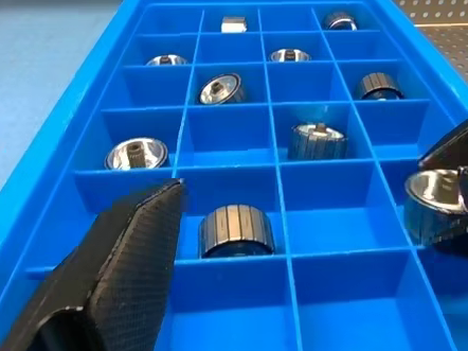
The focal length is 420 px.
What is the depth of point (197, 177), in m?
0.207
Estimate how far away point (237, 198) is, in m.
0.219
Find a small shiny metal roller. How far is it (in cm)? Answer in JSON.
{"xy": [235, 230], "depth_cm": 18.0}
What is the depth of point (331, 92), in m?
0.308
